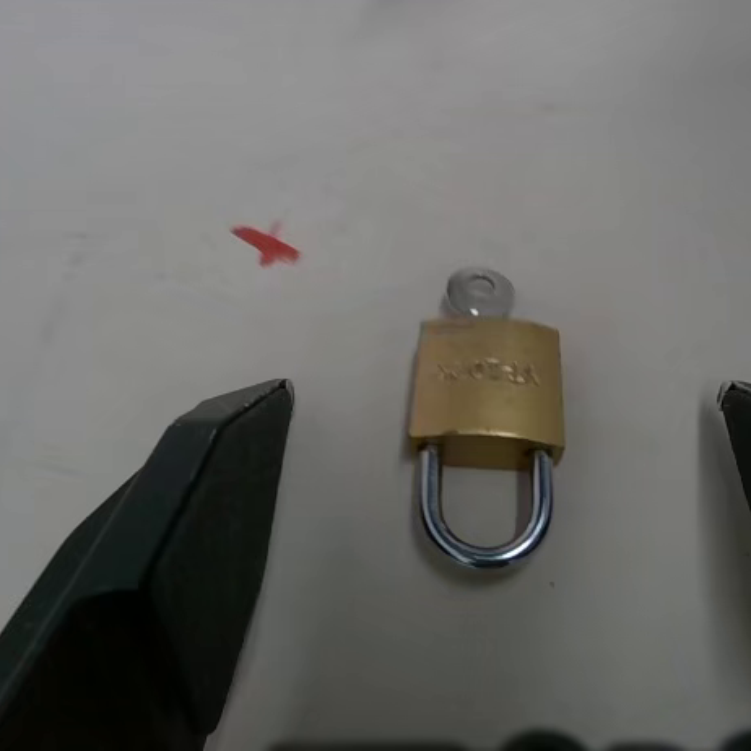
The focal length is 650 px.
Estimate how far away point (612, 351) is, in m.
0.112
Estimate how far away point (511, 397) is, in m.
0.095
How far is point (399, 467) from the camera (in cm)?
9.9
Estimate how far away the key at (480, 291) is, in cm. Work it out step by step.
True span ~ 1.2 cm
Endpoints: (446, 291), (512, 291)
Apparent span = 512 - 446 = 66 px
Depth = focal length * true span / apparent span = 650 * 1.2 / 66 = 11.8 cm
